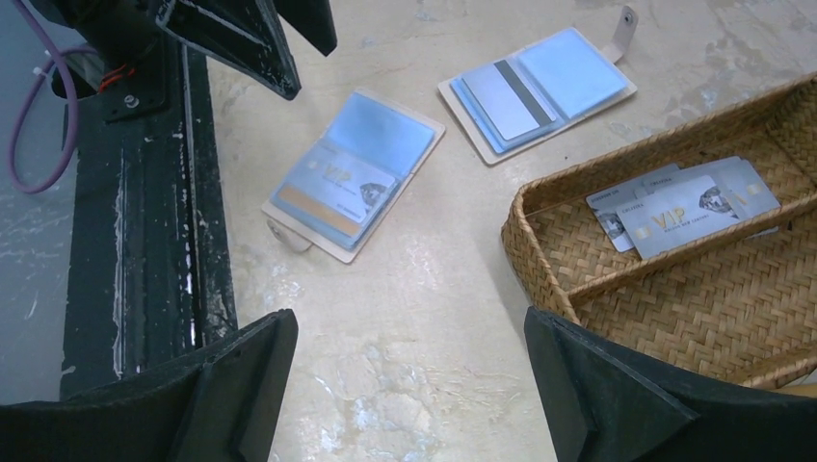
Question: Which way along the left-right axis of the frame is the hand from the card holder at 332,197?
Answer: right

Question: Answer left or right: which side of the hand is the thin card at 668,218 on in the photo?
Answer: right

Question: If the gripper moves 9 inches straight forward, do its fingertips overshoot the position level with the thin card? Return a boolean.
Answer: true

